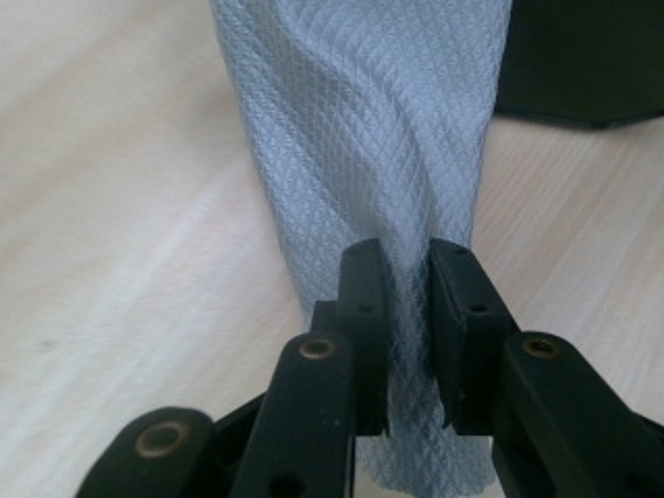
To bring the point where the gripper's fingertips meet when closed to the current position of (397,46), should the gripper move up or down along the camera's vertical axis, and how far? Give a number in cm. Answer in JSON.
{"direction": "up", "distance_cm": 5.4}

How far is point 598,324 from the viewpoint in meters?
0.149

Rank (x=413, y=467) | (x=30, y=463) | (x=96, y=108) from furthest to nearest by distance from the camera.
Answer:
(x=96, y=108), (x=30, y=463), (x=413, y=467)

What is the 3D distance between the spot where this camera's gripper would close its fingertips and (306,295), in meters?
0.024

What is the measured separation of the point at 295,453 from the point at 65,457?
10.8 centimetres

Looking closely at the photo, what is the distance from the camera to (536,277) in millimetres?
151

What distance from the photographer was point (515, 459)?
67 mm

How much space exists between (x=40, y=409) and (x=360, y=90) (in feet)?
0.397

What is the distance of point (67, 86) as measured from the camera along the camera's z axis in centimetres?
14.7

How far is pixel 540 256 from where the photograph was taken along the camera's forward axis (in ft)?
0.500

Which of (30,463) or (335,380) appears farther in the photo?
(30,463)

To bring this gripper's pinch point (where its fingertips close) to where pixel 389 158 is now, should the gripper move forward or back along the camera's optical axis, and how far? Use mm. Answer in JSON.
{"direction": "back", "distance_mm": 19}

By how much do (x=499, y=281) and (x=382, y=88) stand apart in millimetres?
83

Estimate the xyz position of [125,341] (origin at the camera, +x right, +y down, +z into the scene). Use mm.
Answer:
(-60, 27, 134)

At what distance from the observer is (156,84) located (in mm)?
150

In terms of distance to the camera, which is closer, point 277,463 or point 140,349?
point 277,463

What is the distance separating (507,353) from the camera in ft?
0.220

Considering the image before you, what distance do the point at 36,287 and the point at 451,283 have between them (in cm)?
12.0

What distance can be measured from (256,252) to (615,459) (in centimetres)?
11.3

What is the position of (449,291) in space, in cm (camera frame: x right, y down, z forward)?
(2.1, 0.8, 8.0)

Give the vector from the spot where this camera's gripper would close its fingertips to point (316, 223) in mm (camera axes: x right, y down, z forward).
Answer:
(-21, -14, -7)

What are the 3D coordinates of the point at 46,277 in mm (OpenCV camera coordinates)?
(-83, 8, 136)

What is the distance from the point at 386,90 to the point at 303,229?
0.036 m

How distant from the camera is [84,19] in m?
0.152

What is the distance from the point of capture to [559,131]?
0.163 metres

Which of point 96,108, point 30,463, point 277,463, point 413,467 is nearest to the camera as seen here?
point 277,463
